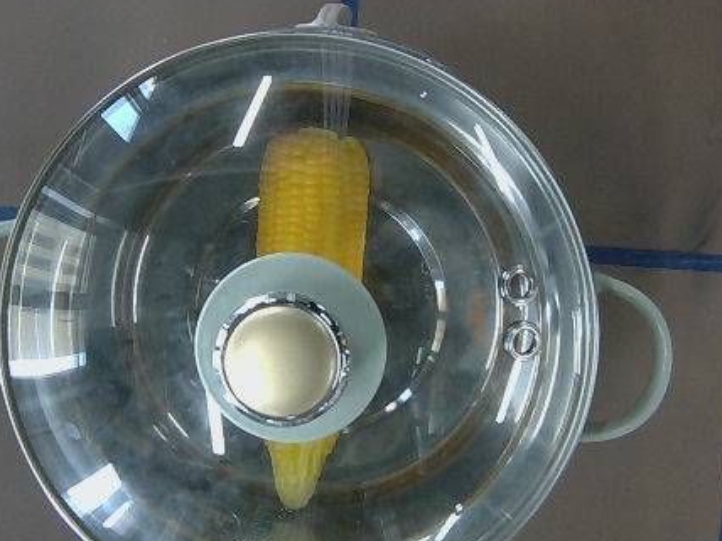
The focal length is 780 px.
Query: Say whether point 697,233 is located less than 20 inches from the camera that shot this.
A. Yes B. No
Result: A. Yes
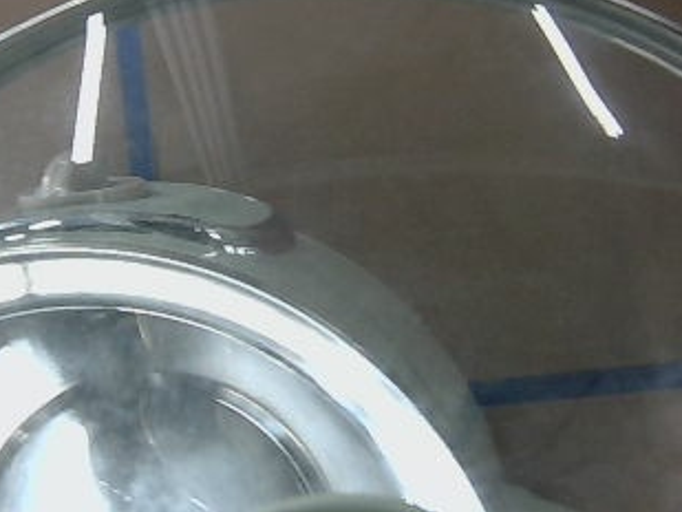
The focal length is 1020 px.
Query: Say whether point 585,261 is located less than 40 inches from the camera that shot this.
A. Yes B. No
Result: A. Yes
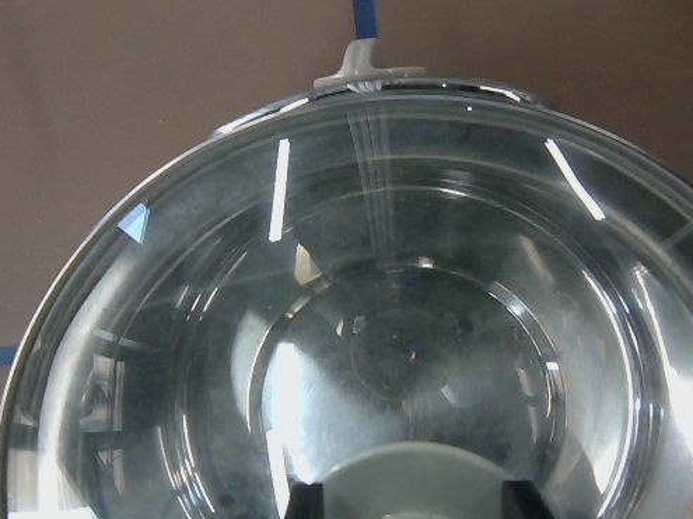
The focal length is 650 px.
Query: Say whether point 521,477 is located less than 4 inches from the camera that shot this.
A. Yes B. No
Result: B. No
